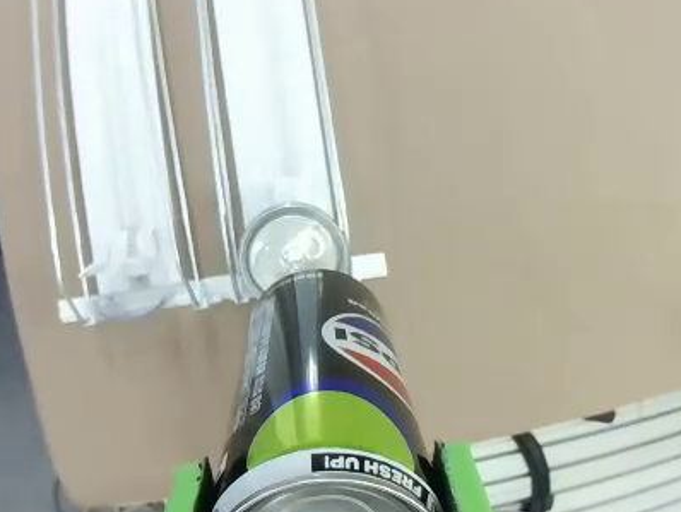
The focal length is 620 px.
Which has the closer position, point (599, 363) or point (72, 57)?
point (72, 57)

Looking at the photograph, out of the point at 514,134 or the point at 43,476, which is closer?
the point at 514,134

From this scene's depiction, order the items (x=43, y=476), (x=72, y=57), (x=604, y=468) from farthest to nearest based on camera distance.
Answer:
(x=43, y=476)
(x=604, y=468)
(x=72, y=57)

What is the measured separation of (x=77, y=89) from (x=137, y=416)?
0.836ft

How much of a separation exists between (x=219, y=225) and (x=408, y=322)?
6.18 inches

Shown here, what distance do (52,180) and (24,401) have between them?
1.11 m

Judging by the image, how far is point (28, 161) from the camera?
1.411 feet

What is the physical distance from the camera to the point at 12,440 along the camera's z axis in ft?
4.33

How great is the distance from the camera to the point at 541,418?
0.47 metres

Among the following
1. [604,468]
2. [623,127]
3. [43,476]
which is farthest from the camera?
[43,476]

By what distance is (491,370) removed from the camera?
0.47m

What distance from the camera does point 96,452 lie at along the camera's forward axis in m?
0.45

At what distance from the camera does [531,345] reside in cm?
46.8

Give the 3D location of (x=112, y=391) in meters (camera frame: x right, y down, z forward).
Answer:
(-0.176, 0.102, 0.445)

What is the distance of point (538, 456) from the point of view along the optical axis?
61.3 centimetres

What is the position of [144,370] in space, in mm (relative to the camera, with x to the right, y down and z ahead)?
(-148, 86, 446)

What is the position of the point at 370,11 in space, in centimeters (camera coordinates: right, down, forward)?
(2.4, -18.6, 44.6)

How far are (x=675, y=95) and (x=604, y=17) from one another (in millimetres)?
89

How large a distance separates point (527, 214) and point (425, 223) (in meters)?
0.08

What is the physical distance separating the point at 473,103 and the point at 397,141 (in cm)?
6.6

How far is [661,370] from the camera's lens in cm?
48.0

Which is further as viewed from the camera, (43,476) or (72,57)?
(43,476)

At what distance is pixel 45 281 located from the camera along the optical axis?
436 millimetres
